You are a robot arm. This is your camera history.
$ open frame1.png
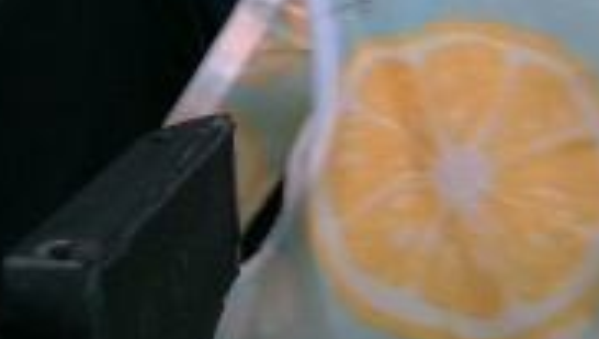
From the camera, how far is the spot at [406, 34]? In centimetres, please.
16.3
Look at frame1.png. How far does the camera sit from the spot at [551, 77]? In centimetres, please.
15.2
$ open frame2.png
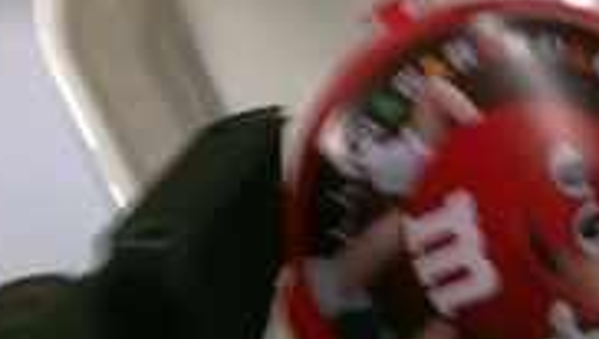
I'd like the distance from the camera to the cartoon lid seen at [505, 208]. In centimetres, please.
9.6
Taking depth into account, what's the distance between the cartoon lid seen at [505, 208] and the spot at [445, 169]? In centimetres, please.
1.0
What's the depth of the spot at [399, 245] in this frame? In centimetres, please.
9.9
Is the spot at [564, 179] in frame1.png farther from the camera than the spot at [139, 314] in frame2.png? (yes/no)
Yes.
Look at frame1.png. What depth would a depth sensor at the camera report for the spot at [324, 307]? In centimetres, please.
14.8
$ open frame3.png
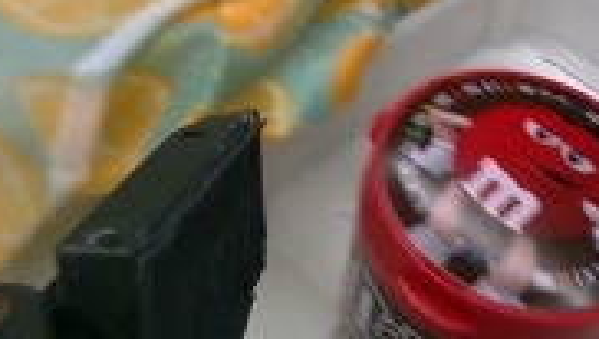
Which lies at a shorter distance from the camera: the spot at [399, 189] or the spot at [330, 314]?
spot at [399, 189]
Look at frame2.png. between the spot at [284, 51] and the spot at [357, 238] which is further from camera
spot at [284, 51]
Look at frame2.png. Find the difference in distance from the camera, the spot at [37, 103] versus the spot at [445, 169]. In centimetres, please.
8.4
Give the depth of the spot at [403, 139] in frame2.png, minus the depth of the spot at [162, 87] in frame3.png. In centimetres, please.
-7.1
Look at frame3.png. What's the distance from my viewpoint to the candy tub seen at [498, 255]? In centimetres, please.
12.6
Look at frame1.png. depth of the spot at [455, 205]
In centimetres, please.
14.9
